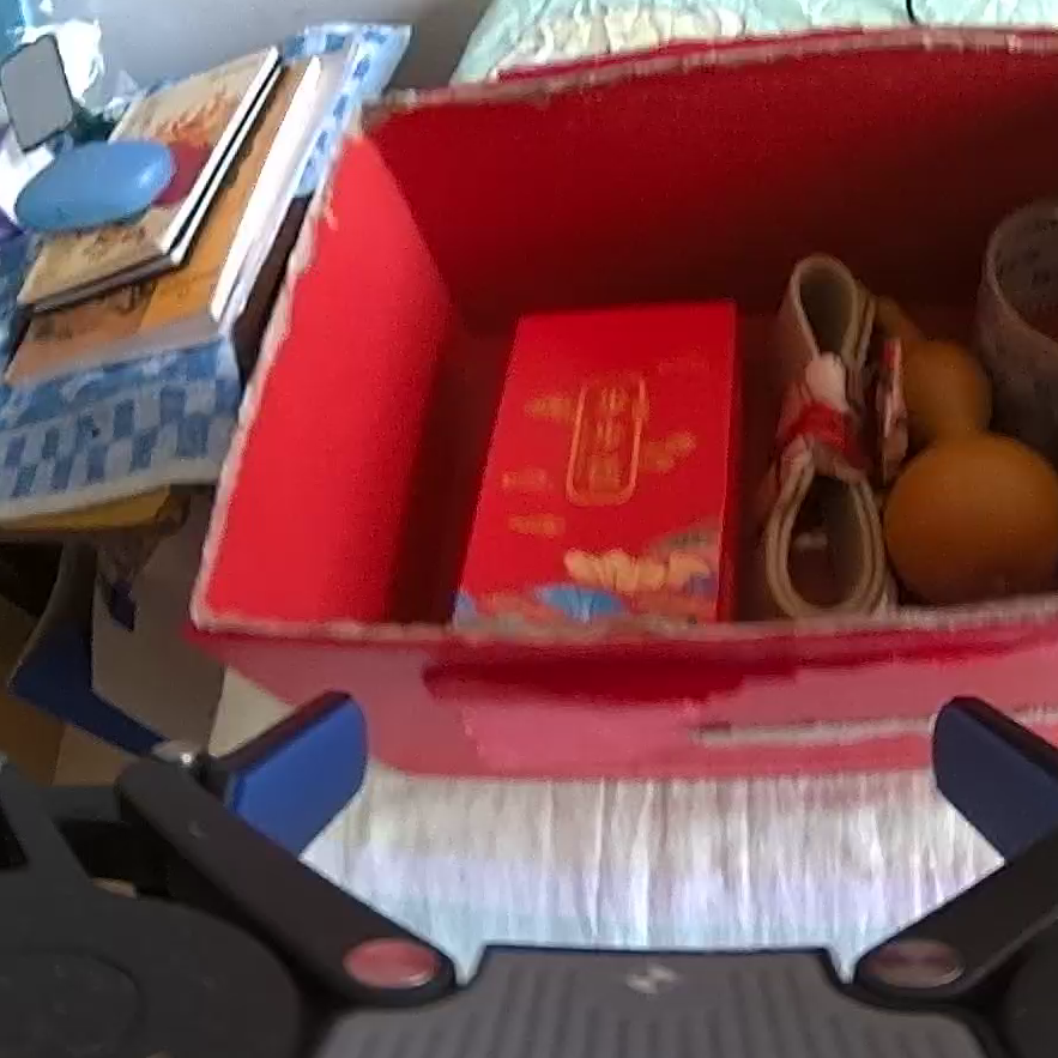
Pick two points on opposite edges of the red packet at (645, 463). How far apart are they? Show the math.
Physical size ≈ 8.3 cm
Opposite edges: (484, 456), (737, 467)
Apparent size = sqrt((737 - 484)^2 + (467 - 456)^2) = 253 px
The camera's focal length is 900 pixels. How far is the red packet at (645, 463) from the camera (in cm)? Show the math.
Depth = focal length * physical size / apparent size = 900 * 8.3 / 253 = 29.5 cm
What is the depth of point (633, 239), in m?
0.327
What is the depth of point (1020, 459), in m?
0.256
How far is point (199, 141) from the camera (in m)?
0.487
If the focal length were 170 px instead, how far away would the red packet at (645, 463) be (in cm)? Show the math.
Depth = focal length * physical size / apparent size = 170 * 8.3 / 253 = 5.6 cm
